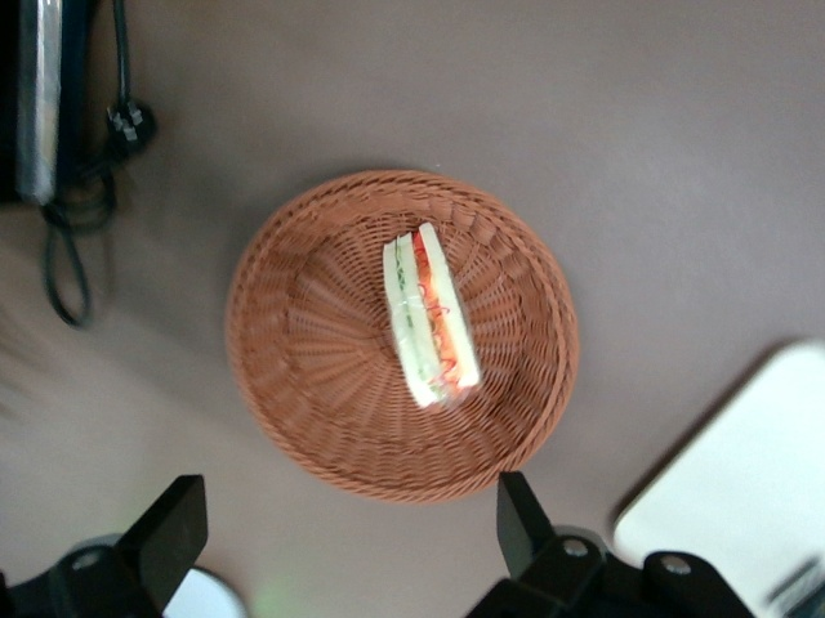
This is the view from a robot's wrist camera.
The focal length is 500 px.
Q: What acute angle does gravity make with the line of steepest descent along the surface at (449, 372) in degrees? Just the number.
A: 49
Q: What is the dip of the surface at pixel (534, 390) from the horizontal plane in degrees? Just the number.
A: 62
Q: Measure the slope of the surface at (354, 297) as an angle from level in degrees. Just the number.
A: 8
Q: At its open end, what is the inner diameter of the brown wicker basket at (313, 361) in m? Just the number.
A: 0.275
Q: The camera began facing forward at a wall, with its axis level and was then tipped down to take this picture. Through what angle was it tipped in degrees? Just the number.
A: 72
